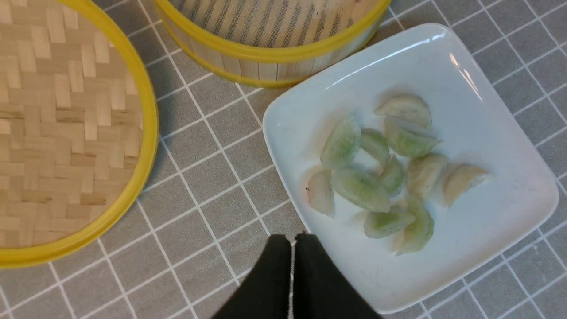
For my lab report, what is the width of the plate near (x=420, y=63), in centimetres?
23.9
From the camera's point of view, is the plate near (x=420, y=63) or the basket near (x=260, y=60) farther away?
plate
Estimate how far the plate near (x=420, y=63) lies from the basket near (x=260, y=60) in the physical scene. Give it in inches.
7.1
